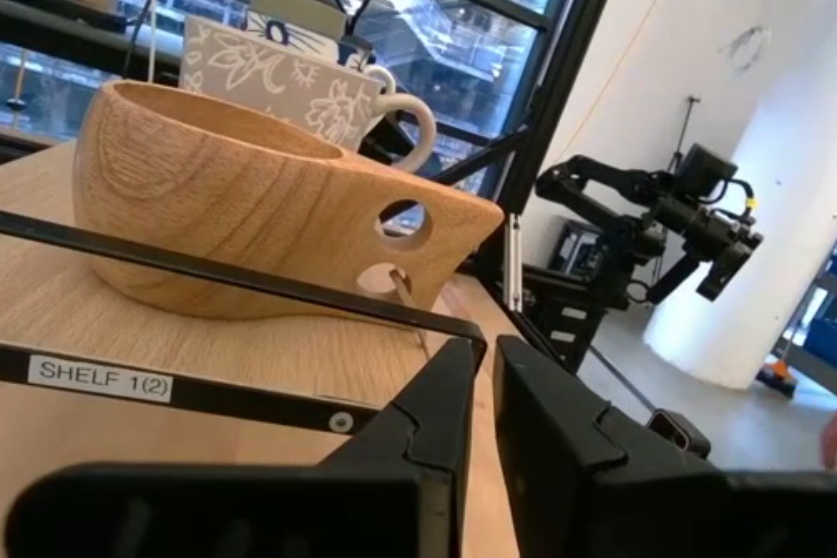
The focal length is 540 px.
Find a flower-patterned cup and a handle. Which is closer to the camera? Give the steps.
Flower-patterned cup: at (239, 68), depth: about 24.1 cm
Handle: at (396, 102), depth: about 30.3 cm
Compare the depths: 24.1 < 30.3
Closer: flower-patterned cup
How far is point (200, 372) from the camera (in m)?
0.150
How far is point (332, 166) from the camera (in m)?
0.176
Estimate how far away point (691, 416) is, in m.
2.620
